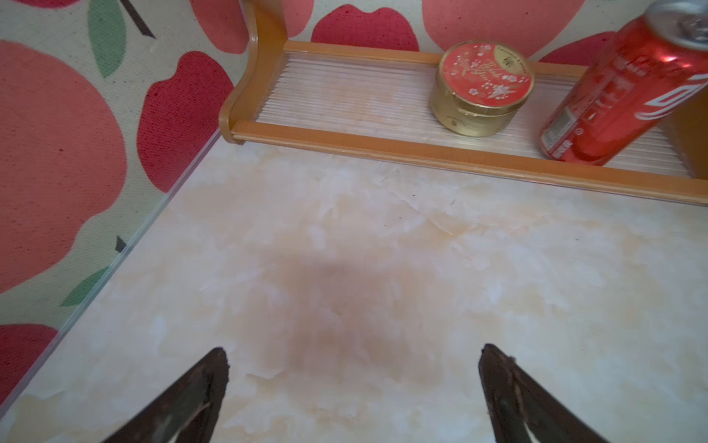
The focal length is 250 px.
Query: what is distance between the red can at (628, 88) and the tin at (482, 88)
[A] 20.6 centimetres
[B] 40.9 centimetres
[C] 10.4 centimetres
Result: [C]
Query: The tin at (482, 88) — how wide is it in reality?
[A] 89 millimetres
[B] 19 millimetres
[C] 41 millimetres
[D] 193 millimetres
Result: [A]
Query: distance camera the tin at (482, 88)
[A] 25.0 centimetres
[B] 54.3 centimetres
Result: [A]
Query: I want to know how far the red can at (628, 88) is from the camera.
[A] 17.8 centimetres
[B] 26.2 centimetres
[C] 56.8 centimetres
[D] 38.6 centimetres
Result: [A]
